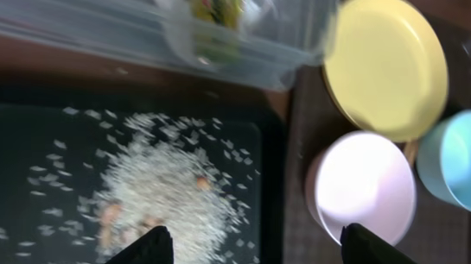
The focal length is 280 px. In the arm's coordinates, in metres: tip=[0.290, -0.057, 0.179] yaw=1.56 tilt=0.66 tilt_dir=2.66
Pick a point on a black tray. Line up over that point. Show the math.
Black tray: at (22, 121)
Spot straight below the gripper: (188, 196)
Error right in the picture ≈ -0.141 m
Error up in the picture ≈ 0.064 m
Picture right, in the arm's axes = (cos(yaw), sin(yaw)) = (cos(1.56), sin(1.56)) = (0.011, 1.000)
Picture up, in the arm's axes = (-sin(yaw), cos(yaw)) = (-1.000, 0.011)
Move = error right × picture right + error up × picture up = -0.141 × (0.011, 1.000) + 0.064 × (-1.000, 0.011) = (-0.066, -0.140) m
Target = tip + move = (0.290, -0.057) + (-0.066, -0.140) = (0.224, -0.197) m
Length of the move = √((-0.066)² + (-0.140)²) = 0.155 m
Lined up already (within 0.02 m)? 0.155 ≥ 0.02, so no
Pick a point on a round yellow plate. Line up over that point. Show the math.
Round yellow plate: at (385, 65)
Spot straight below the gripper: (188, 196)
Error right in the picture ≈ 0.241 m
Error up in the picture ≈ 0.164 m
Picture right, in the arm's axes = (cos(yaw), sin(yaw)) = (cos(1.56), sin(1.56)) = (0.011, 1.000)
Picture up, in the arm's axes = (-sin(yaw), cos(yaw)) = (-1.000, 0.011)
Move = error right × picture right + error up × picture up = 0.241 × (0.011, 1.000) + 0.164 × (-1.000, 0.011) = (-0.161, 0.243) m
Target = tip + move = (0.290, -0.057) + (-0.161, 0.243) = (0.129, 0.186) m
Length of the move = √((-0.161)² + 0.243²) = 0.291 m
Lined up already (within 0.02 m)? 0.291 ≥ 0.02, so no
